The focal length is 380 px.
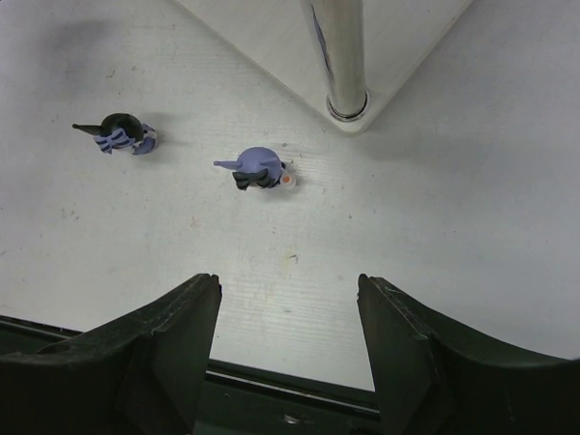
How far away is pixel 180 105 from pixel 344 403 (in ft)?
1.030

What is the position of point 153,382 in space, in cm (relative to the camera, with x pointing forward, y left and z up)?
(7.8, 2.8, -3.4)

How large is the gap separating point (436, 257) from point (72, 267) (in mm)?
355

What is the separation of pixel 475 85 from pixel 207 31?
0.817ft

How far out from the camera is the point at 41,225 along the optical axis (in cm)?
39.8

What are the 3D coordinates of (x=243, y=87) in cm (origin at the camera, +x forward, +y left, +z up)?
(35.5, 4.4, 12.2)

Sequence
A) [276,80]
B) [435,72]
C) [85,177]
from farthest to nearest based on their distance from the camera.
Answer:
[85,177] > [435,72] > [276,80]

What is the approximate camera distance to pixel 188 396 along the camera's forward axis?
0.104 meters

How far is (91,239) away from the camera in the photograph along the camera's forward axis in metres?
0.385

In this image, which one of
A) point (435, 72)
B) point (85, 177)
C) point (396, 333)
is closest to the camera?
point (396, 333)

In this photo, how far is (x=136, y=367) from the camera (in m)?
0.070

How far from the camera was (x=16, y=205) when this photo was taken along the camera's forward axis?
405 mm

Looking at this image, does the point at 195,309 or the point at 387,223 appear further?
the point at 387,223

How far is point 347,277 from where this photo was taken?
0.332m

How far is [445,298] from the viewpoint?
315 mm

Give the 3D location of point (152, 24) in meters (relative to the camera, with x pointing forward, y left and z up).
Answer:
(0.375, 0.138, 0.193)

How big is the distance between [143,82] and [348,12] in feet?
0.984

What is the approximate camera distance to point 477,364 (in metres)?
0.059

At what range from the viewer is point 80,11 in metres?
0.393

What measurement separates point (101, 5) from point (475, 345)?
46.1 centimetres

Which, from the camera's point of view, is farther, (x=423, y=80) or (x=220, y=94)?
(x=220, y=94)
